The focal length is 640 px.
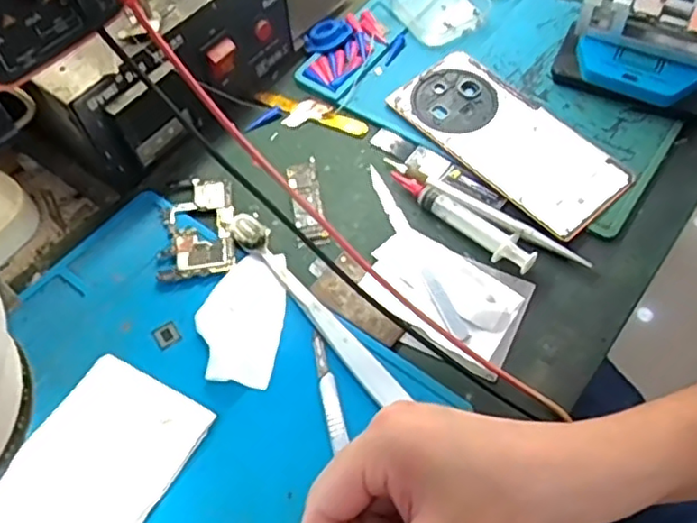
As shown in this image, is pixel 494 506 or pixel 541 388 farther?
pixel 541 388

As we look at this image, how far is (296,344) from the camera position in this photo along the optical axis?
0.357 metres

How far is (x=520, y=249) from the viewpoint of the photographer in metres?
0.371

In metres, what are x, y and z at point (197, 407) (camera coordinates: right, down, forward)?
(-0.078, 0.076, 0.340)

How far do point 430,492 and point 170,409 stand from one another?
0.523 feet

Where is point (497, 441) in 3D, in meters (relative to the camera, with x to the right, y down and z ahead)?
(0.057, 0.069, 0.243)

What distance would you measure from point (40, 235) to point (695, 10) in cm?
44.2

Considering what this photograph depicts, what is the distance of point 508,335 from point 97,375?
0.225m

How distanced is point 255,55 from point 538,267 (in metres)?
0.232

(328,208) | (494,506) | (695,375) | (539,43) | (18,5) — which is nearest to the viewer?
(494,506)

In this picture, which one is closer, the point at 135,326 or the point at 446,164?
the point at 135,326

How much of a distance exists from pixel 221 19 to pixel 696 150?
31.4 centimetres

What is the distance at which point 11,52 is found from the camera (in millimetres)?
274

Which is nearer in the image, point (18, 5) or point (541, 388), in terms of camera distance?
point (18, 5)

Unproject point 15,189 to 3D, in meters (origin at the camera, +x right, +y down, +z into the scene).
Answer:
(-0.199, -0.043, 0.404)

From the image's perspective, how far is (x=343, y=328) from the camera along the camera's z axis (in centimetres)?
35.3

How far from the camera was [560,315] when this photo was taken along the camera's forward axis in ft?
1.183

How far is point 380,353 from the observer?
352mm

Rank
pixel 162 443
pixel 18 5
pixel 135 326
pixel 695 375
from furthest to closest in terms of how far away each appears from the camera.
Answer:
pixel 695 375, pixel 135 326, pixel 162 443, pixel 18 5

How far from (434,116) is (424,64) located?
4.9 centimetres

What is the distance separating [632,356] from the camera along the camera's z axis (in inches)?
52.25

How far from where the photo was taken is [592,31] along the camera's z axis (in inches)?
17.35

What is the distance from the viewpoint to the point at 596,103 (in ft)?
1.427
